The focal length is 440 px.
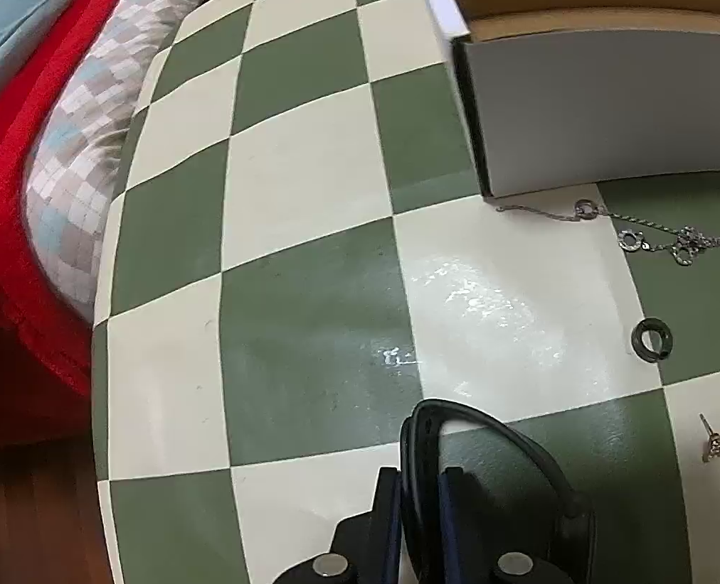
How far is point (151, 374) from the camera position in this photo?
0.171m

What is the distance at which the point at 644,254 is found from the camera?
0.120 meters

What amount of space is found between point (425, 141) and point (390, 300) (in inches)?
2.65

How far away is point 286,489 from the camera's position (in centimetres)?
13.3

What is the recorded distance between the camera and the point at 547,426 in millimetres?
113

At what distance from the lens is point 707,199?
0.387ft

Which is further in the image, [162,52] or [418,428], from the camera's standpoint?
[162,52]

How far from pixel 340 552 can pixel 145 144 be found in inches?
9.91

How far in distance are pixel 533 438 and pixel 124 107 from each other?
0.381m

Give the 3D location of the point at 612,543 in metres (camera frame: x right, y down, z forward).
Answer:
(0.071, 0.070, 0.094)

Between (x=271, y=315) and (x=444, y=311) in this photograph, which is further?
(x=271, y=315)

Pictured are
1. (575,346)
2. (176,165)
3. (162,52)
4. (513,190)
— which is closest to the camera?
(575,346)

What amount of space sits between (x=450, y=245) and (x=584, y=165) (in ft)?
0.177

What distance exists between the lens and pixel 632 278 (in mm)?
119

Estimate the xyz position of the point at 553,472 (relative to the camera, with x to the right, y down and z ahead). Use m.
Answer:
(0.054, 0.050, 0.106)

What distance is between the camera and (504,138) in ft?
0.386

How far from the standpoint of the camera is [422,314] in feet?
0.454

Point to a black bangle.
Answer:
(489,430)
